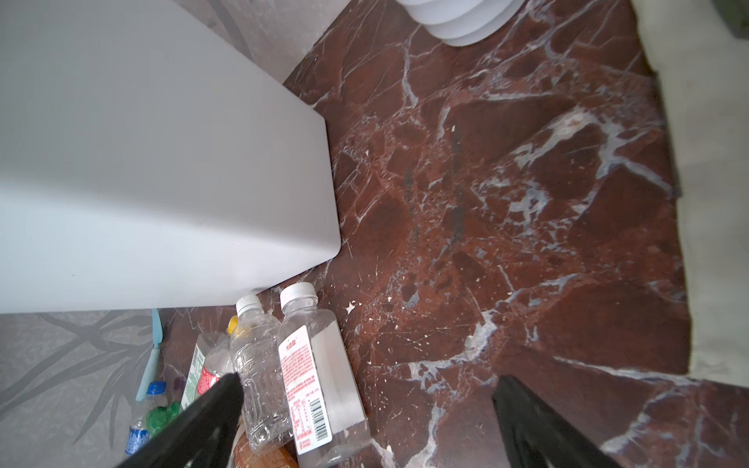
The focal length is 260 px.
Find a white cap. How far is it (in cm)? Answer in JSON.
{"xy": [300, 289], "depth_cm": 28.9}
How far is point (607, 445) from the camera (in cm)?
14.7
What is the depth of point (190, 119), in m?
0.206
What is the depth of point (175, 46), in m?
0.215
